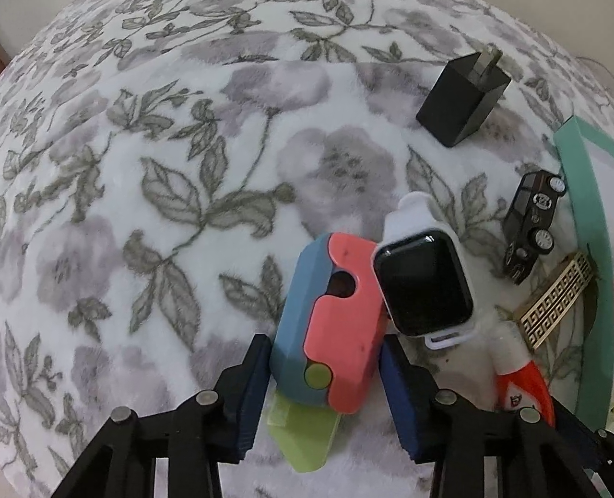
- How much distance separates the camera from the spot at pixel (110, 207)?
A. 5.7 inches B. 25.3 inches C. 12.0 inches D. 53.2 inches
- A
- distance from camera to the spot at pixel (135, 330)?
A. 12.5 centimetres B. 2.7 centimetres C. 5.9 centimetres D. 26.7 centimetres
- A
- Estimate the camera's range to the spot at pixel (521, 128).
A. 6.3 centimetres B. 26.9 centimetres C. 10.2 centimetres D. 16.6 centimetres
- D
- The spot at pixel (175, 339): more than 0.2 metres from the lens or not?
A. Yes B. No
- B
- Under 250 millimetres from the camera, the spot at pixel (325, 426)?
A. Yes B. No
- A
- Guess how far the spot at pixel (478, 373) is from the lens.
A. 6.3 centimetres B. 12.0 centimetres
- B
